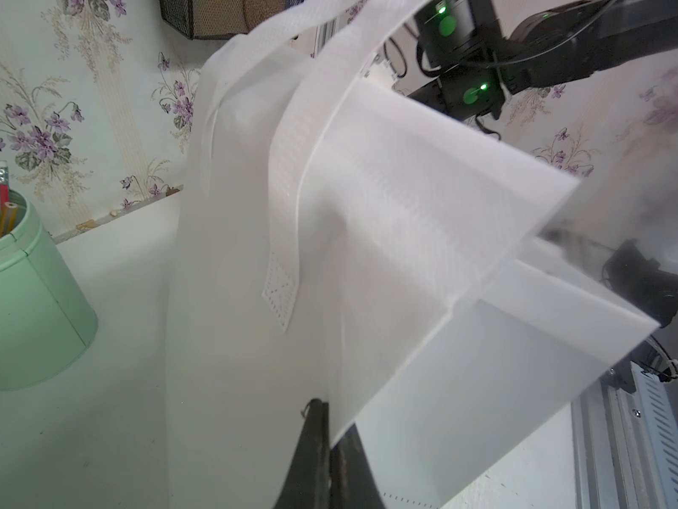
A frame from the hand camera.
Where along the depth axis is pixel (44,26), counting from the camera? I need it in m.

approximately 0.340 m

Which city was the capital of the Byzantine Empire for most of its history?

Constantinople

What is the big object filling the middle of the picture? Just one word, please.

Bag

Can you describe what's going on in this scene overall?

A white bag with handles stands open on a white table, with dark gripper fingers at its near edge. A mint green container holding pencils is on the left, and part of a black robotic arm with glowing green lights is at the upper right. The wall behind has a floral wallpaper with purple flowers.

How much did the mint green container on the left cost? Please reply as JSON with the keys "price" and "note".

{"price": null, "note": "The photo doesn't show what the container cost, so I can't tell."}

